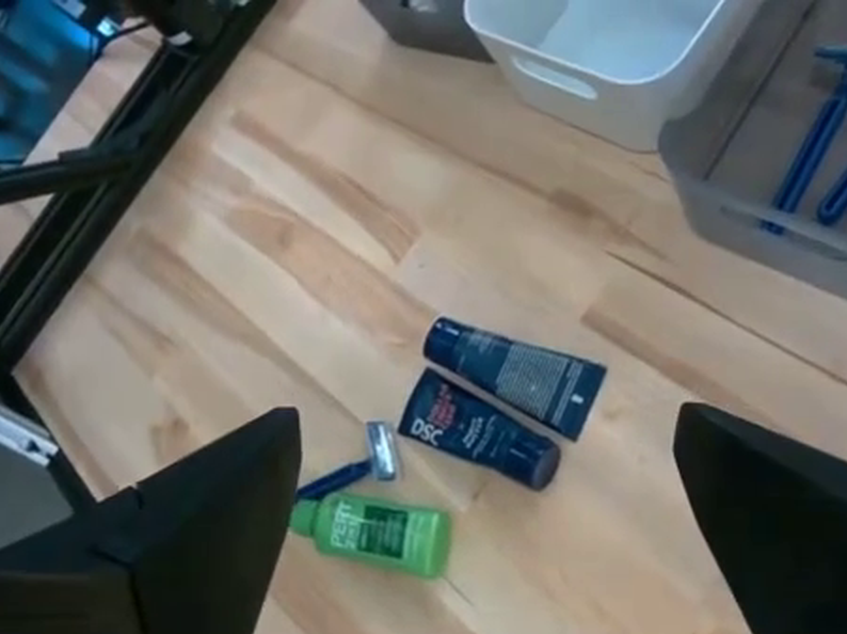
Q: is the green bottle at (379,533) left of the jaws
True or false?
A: true
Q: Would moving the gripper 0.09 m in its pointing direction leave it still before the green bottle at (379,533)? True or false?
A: true
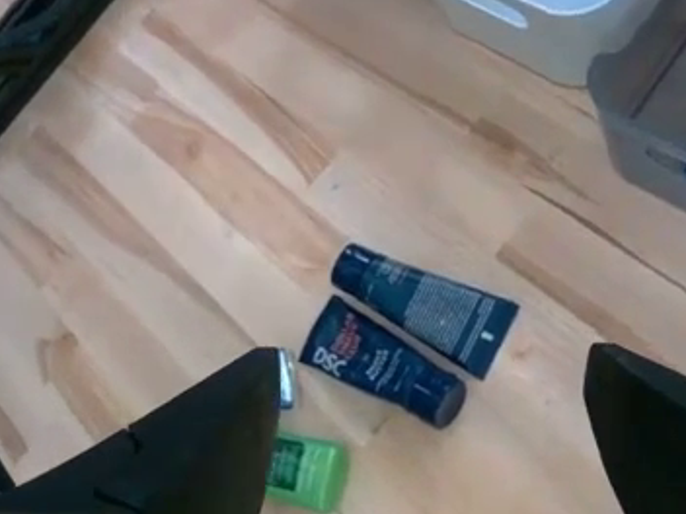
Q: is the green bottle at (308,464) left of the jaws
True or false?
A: true
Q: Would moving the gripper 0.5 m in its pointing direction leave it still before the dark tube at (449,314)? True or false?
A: false
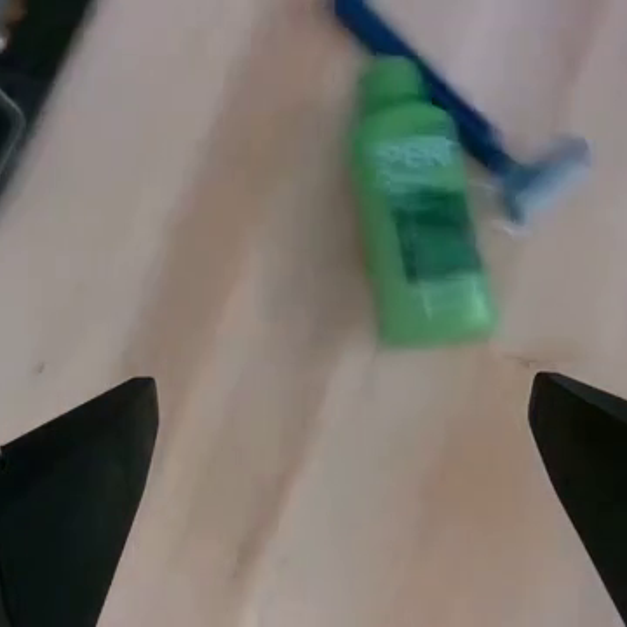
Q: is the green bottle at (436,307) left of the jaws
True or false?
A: false
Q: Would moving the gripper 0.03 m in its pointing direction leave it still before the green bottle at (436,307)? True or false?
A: true
